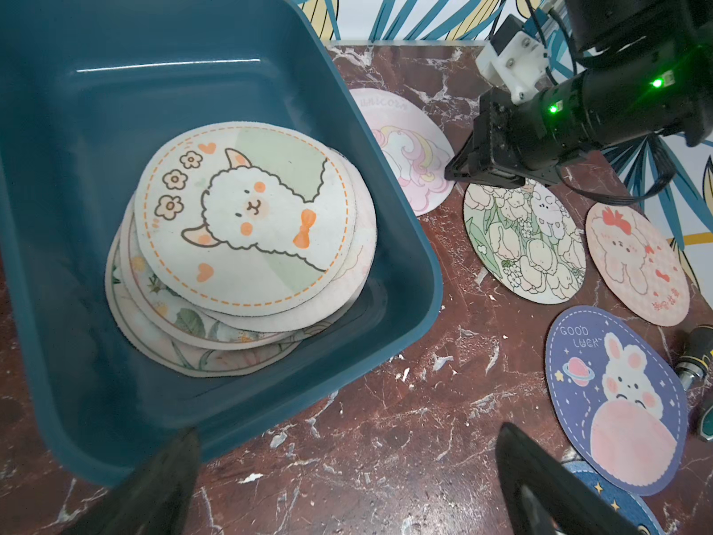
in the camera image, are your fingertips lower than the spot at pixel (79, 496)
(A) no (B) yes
A

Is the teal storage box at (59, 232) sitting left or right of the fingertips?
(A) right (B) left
B

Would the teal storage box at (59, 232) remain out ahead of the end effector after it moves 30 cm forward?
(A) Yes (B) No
B

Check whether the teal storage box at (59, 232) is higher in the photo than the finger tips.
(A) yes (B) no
A

